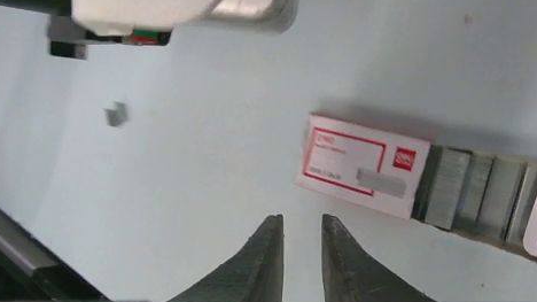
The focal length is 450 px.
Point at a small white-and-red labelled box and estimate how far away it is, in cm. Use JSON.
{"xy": [367, 170], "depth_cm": 21.8}
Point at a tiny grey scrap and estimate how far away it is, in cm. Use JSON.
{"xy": [114, 113], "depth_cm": 32.5}
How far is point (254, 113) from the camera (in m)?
0.267
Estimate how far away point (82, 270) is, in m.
0.342
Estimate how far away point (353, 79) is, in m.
0.235
